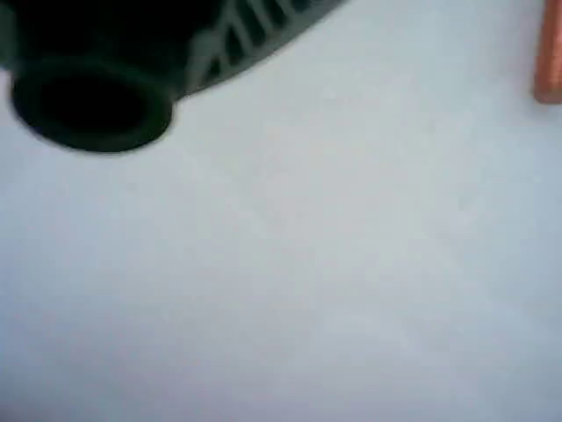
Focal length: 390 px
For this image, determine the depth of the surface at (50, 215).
It's roughly 0.201 metres from the lens.

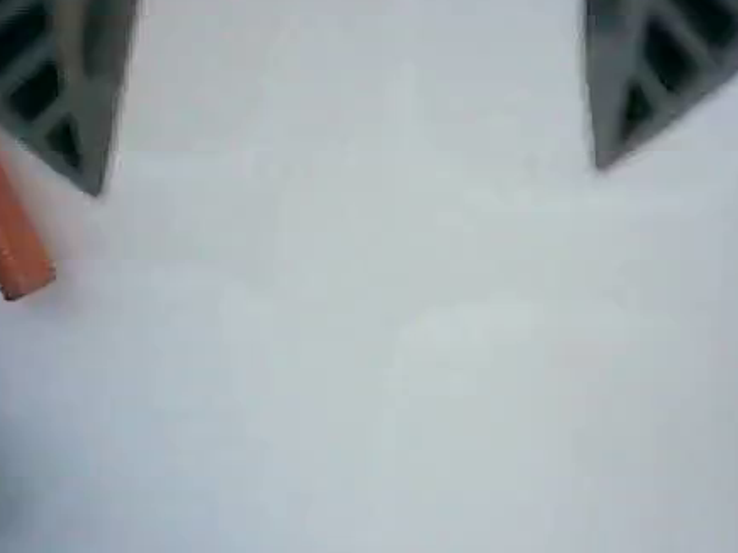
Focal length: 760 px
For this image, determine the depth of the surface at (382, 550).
It's roughly 0.241 metres from the lens.

